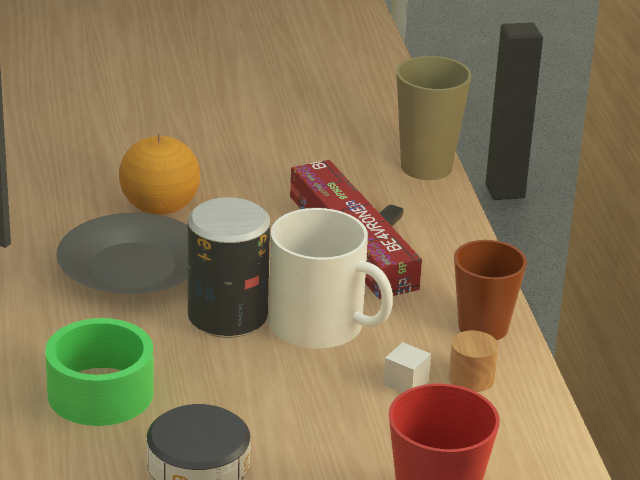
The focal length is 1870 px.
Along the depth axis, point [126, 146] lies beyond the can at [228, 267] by 0.34 m.
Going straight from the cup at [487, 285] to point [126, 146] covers 0.50 m.
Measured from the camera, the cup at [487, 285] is 1.68 m away.
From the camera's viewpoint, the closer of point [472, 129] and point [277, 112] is point [277, 112].
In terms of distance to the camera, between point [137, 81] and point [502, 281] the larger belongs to point [137, 81].
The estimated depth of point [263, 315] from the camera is 1.72 m.
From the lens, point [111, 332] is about 1.64 m away.
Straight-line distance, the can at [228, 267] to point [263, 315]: 0.08 m.
